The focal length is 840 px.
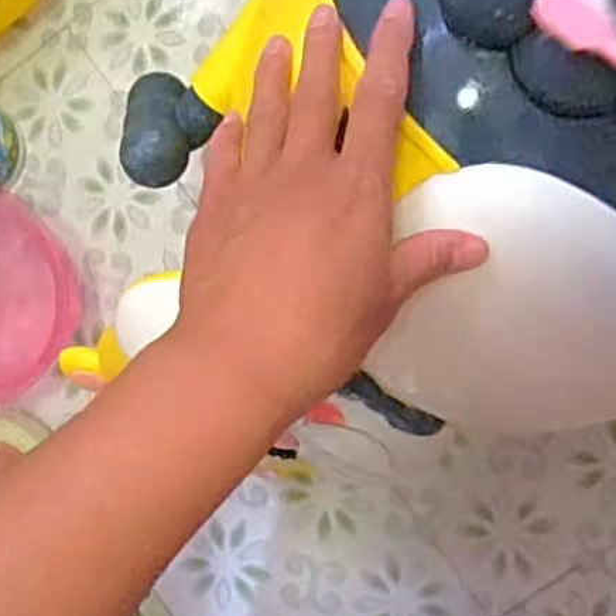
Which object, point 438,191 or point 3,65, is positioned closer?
point 438,191

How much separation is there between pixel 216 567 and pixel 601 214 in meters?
0.46

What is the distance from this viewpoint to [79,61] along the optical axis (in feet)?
2.32

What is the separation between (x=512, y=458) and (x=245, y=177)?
1.416ft

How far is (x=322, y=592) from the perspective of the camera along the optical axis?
0.68 m

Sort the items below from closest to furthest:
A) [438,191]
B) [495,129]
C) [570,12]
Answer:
[570,12], [438,191], [495,129]

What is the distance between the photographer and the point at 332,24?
0.34 m

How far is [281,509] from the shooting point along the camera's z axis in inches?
26.88

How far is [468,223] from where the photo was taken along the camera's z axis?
1.107ft

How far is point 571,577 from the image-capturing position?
0.67 meters

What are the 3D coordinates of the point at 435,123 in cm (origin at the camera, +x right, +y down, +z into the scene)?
(5.6, -8.2, 38.1)

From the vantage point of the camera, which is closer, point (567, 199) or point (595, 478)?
point (567, 199)

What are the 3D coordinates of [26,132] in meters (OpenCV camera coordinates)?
(-0.245, -0.153, 0.710)

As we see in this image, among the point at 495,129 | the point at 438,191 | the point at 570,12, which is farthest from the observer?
the point at 495,129

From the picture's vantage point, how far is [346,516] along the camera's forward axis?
680 mm

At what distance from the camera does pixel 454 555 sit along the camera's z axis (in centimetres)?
67.4

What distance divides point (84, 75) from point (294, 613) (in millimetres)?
483

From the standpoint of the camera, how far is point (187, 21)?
0.70 meters

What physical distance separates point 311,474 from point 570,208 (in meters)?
0.39

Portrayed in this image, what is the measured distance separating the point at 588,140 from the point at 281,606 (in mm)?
470

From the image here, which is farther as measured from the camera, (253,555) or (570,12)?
(253,555)

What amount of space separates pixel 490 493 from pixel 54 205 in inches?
16.81

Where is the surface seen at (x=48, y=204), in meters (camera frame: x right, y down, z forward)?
(-0.224, -0.090, 0.706)
